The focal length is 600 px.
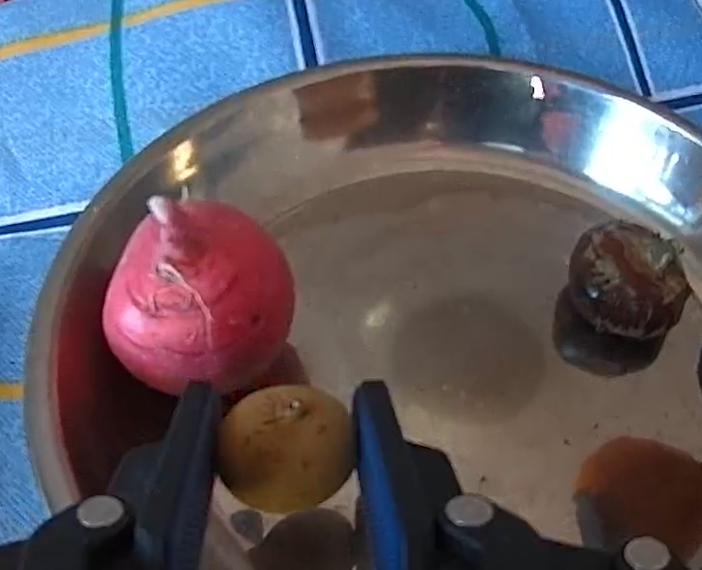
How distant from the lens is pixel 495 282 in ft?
0.628

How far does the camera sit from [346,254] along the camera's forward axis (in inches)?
7.85

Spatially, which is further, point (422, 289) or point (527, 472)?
point (422, 289)

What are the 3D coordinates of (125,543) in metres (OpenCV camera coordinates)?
(-0.030, 0.036, 0.072)

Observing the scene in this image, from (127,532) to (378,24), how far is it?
21.7 centimetres

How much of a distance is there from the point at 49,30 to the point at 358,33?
0.439ft

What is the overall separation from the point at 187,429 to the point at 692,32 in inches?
11.75

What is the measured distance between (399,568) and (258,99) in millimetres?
172

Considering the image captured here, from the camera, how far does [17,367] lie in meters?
0.164

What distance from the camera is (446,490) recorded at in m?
0.090

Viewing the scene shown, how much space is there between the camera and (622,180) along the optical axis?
0.687ft

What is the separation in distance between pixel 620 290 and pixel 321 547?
10.8cm

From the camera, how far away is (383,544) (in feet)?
0.269

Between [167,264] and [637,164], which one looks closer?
[167,264]

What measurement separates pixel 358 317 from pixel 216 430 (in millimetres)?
81

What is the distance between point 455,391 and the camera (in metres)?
0.164

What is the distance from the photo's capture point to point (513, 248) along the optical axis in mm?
202

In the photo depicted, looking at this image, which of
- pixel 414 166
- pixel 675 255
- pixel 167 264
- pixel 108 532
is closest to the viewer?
pixel 108 532

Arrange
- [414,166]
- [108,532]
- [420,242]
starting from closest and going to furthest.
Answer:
[108,532] < [420,242] < [414,166]

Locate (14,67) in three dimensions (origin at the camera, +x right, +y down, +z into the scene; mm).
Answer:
(-142, -92, 210)

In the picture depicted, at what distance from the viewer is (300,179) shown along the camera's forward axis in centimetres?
21.3

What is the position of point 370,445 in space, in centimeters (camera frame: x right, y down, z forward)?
(0.4, 2.7, 9.9)

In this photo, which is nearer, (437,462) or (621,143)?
(437,462)
